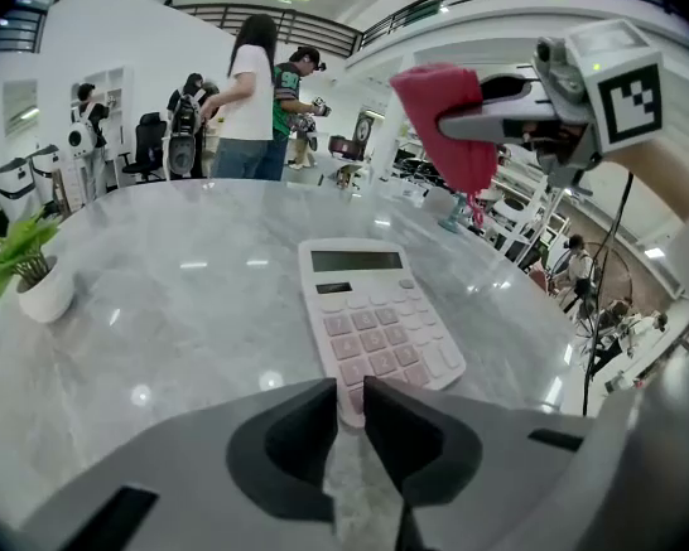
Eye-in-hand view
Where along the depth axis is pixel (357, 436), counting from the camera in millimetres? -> 91 mm.
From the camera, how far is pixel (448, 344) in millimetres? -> 146 mm.
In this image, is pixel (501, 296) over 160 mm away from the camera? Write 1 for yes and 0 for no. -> 1
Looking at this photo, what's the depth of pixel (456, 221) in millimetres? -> 549 mm.
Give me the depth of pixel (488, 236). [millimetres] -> 1306 mm.
